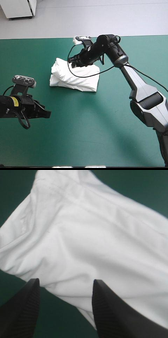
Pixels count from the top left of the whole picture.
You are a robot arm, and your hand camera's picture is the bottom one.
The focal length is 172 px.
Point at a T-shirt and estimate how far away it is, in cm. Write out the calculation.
Location: (92, 236)
Endpoints: (72, 304), (135, 202)
Span in pixels = √((135 − 72)² + (304 − 202)²) = 120 px
Real span ≈ 16.1 cm
Depth = focal length × real span / span in pixels = 172 × 16.1 / 120 = 23.1 cm
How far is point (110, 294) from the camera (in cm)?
9.6
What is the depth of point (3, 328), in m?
0.064
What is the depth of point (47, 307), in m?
0.278
